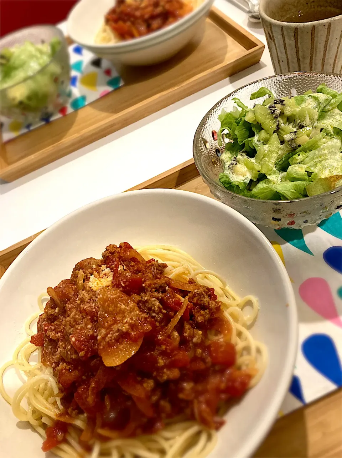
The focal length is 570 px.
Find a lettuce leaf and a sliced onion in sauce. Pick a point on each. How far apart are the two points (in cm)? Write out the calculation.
Lettuce leaf: at (290, 189), depth ≈ 45.1 cm
Sliced onion in sauce: at (175, 318), depth ≈ 41.3 cm
Difference across the image ≈ 13.3 cm
Depth difference = 45.1 - 41.3 = 3.8 cm
Straight-line distance = √(difference across the image² + depth difference²) = √(13.3² + 3.8²) = 13.8 cm
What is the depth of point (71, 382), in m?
0.410
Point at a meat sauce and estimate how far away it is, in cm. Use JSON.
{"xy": [135, 348], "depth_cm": 39.3}
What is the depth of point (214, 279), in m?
0.465
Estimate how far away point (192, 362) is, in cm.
40.4
